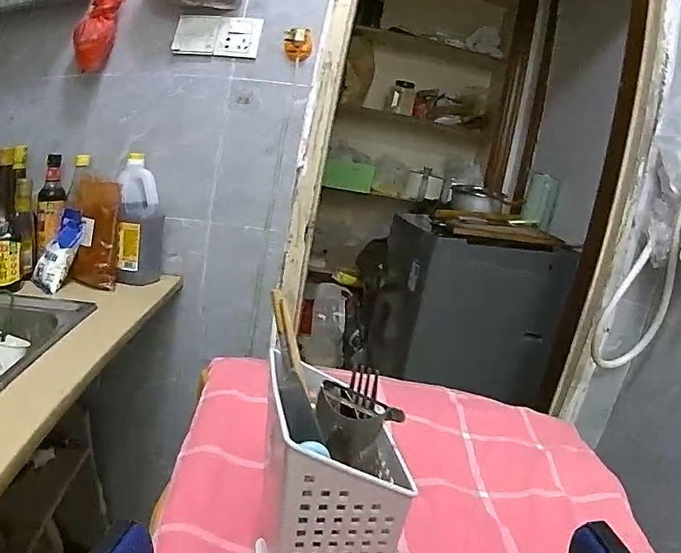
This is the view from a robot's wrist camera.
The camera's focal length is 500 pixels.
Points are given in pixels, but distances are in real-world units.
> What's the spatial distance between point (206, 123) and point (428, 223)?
~0.90 m
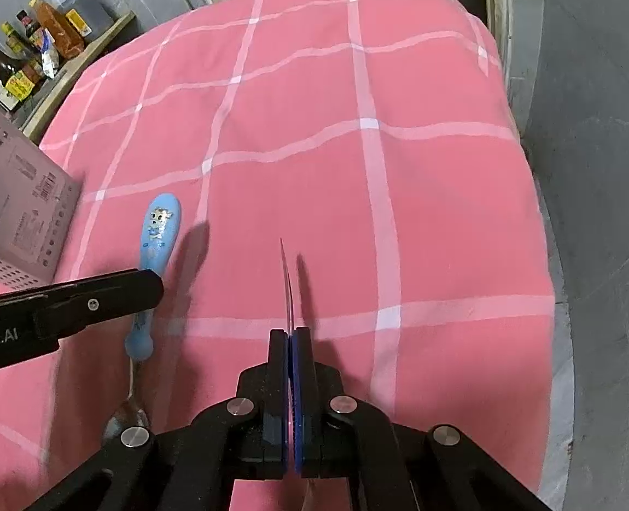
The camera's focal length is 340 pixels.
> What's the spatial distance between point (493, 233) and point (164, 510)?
~0.15 m
